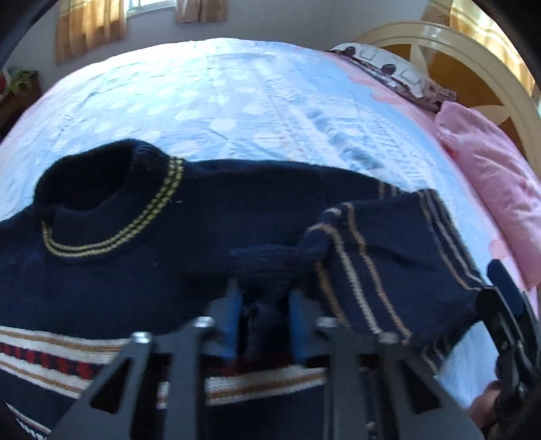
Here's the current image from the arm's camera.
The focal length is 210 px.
1. If I'm looking through this camera, how far away is the yellow-ringed collar at (112, 210) in centimeters?
12.2 cm
2. Estimate, in the real 3D scene, the distance from the yellow-ringed collar at (112, 210) to the sweater at (142, 271). Report lengths in centimeters.
5.4 cm
3. Depth order question: does the surface at (163, 363) come after the sweater at (142, 271) going away from the camera?
No
4. Please report the distance between the lens and the bed at (237, 102). Report lengths in centimeters.
24.9 cm
5. Which sits further from the lens, the surface at (200, 232) or the surface at (201, 356)?
The surface at (200, 232)
6. Let me know the depth of the surface at (414, 129). Report lengths in centimeters.
34.2 cm
